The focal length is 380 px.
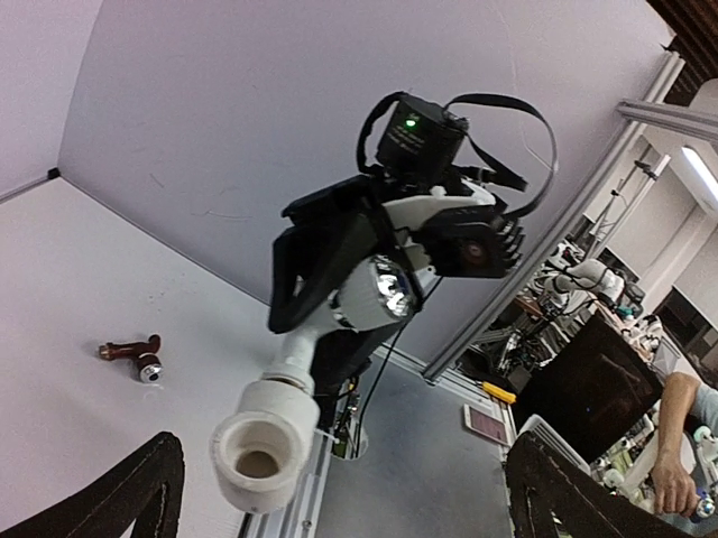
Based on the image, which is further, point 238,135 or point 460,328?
point 460,328

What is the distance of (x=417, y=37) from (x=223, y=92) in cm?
36.5

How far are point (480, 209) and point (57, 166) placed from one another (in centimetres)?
98.8

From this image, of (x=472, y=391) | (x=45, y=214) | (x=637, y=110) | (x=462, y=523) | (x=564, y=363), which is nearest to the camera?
(x=637, y=110)

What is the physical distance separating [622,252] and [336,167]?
4642mm

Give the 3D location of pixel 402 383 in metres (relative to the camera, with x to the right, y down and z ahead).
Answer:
(0.116, 0.267, 0.805)

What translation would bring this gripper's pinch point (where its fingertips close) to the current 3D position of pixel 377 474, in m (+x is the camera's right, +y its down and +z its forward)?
(0.047, 0.306, 0.482)

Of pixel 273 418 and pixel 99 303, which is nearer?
pixel 273 418

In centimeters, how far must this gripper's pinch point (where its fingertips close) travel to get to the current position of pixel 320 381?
10.5

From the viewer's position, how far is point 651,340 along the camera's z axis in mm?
2019

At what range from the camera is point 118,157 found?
2.337ft

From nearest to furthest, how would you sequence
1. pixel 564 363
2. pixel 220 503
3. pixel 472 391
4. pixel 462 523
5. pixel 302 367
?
pixel 302 367, pixel 220 503, pixel 462 523, pixel 472 391, pixel 564 363

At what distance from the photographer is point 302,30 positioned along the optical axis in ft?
1.907

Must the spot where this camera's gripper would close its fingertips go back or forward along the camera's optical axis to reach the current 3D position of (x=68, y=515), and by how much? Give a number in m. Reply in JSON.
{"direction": "back", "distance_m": 0.045}

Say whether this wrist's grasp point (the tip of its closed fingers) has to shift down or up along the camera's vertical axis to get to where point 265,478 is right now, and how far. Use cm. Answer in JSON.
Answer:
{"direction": "down", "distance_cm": 2.7}

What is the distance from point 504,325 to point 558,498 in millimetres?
2731

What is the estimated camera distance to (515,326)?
2.551 meters

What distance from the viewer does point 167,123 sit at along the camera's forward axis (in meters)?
0.675

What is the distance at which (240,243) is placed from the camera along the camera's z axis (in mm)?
770

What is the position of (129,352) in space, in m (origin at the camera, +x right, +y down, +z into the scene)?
(-0.333, 0.137, 0.503)

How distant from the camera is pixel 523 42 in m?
0.535

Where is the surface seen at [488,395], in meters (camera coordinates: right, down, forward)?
(0.368, 0.352, 0.926)

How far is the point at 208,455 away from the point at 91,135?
71.8 cm

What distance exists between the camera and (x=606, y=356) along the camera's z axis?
132.5 centimetres

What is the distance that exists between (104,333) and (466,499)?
0.704 meters

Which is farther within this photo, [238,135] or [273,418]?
[238,135]

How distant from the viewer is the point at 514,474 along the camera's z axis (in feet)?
0.289
